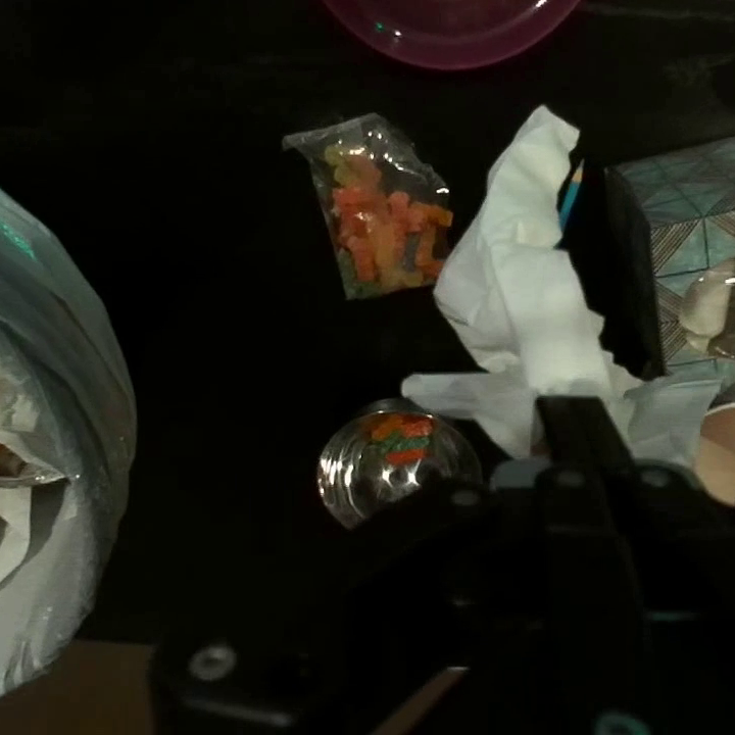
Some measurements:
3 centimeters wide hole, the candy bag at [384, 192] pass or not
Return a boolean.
false

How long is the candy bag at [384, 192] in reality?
It's about 11.8 centimeters long.

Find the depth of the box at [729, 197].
39.4 centimeters.

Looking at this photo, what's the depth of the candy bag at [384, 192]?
Around 49.1 centimeters.

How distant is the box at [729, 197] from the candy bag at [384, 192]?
21.2 centimeters

